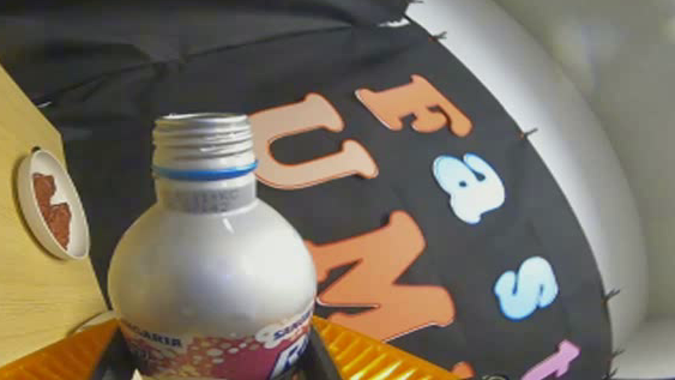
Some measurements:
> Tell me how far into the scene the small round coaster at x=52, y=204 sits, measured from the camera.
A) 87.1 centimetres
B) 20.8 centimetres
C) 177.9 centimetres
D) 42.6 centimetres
D
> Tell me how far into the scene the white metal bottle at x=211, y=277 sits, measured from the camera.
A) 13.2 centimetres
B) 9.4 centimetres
B
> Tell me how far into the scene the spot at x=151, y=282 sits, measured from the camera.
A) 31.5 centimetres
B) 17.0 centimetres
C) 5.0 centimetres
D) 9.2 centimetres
D
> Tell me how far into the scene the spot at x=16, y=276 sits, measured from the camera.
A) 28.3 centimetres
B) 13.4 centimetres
A
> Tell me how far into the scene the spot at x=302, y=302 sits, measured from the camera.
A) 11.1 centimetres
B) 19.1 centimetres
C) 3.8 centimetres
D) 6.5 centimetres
A
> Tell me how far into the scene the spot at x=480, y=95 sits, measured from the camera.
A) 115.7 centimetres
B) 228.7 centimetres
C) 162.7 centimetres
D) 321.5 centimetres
A
